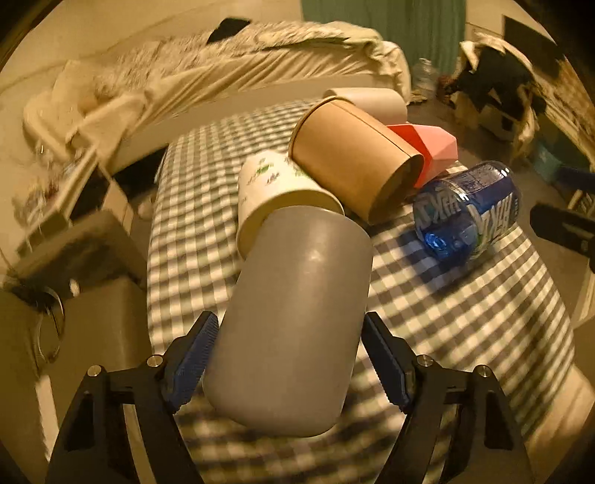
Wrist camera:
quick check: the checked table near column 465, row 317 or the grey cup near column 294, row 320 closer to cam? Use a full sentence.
Between the checked table near column 465, row 317 and the grey cup near column 294, row 320, the lens is nearest to the grey cup.

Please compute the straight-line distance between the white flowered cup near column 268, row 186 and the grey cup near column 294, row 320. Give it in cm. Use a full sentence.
A string stretched from the white flowered cup near column 268, row 186 to the grey cup near column 294, row 320 would measure 7.9 centimetres.

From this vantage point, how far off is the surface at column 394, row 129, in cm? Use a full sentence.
The distance from the camera to the surface at column 394, row 129 is 17.4 centimetres.

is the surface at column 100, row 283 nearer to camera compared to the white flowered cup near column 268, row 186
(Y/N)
N

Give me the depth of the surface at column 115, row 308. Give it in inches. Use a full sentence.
From the viewpoint of this photo, the surface at column 115, row 308 is 15.8 inches away.

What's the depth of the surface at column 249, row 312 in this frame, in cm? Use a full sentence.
Along the camera's viewing axis, the surface at column 249, row 312 is 8.9 centimetres out.

